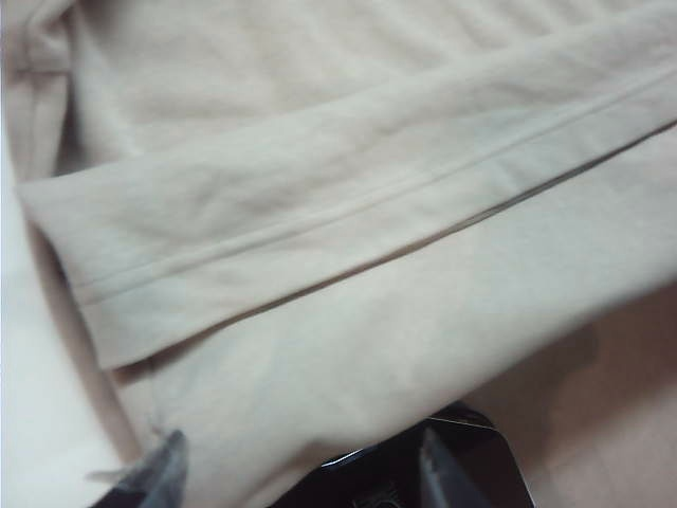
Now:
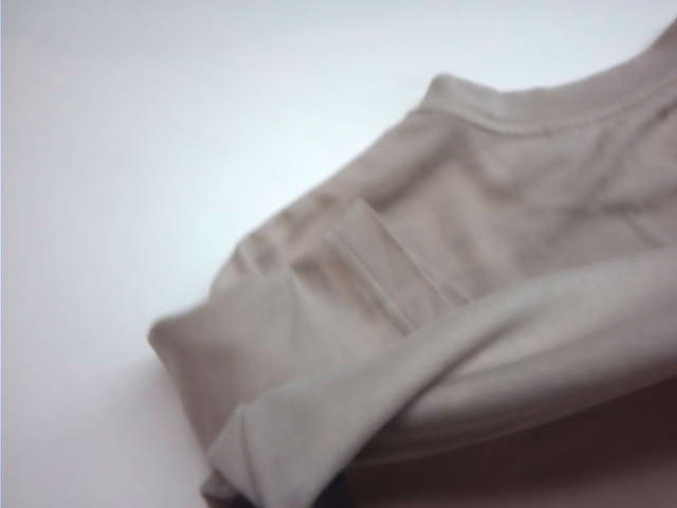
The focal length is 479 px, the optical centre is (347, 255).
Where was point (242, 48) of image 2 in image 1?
out of view
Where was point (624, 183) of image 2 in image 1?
out of view
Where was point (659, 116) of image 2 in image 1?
out of view
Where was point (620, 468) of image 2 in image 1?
out of view
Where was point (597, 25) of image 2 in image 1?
out of view
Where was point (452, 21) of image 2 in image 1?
out of view
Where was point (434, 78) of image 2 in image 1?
out of view
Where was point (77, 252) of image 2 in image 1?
out of view
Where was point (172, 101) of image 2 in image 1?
out of view
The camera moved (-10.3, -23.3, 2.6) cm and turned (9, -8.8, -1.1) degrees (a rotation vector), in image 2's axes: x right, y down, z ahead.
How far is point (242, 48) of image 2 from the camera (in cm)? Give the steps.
Same point in image 1: out of view, so can't triangulate
Depth ≈ 25.5 cm
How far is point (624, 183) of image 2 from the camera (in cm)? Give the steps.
Same point in image 1: out of view, so can't triangulate
Depth ≈ 24.5 cm
